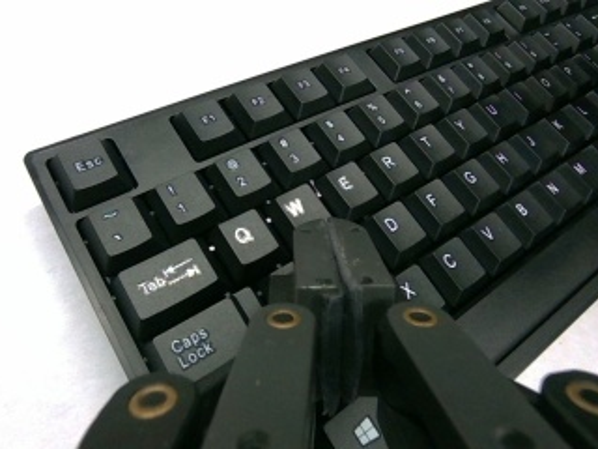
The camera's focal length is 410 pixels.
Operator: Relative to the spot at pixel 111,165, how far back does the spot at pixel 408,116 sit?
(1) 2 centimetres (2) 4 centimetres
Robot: 2
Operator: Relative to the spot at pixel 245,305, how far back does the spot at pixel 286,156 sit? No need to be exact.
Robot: 2 centimetres
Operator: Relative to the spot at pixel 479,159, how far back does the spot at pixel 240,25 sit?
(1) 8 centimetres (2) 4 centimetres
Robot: 2
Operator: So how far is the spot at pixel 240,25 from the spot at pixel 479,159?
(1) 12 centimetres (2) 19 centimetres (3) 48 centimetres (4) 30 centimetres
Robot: 1
